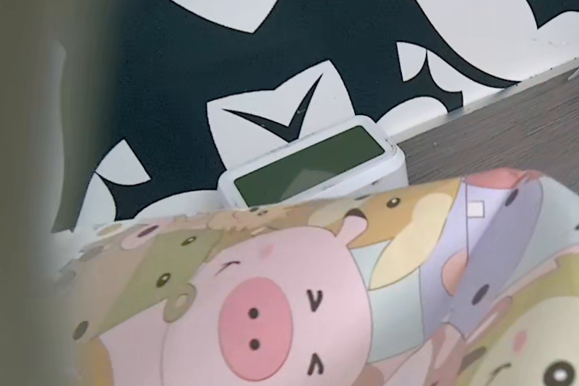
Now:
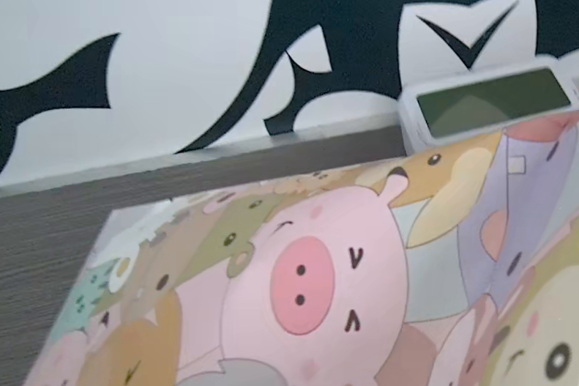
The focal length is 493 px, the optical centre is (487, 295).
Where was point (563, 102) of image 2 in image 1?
[378, 152]
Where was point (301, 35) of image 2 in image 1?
[107, 153]
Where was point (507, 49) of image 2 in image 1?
[324, 118]
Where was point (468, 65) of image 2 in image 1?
[289, 140]
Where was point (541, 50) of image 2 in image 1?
[358, 112]
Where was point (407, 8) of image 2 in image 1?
[211, 104]
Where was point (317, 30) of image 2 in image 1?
[122, 145]
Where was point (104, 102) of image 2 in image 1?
out of view
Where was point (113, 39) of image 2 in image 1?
out of view
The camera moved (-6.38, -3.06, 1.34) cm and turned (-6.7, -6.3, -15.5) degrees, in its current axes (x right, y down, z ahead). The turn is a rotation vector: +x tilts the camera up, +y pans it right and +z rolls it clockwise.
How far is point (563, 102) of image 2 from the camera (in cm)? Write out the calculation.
Same point in image 1: (378, 152)
Lens distortion: small, but non-square pixels can throw off triangulation
Depth ≈ 36.8 cm
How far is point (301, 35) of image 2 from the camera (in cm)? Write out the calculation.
Same point in image 1: (107, 153)
Lens distortion: small, but non-square pixels can throw off triangulation
Depth ≈ 36.9 cm
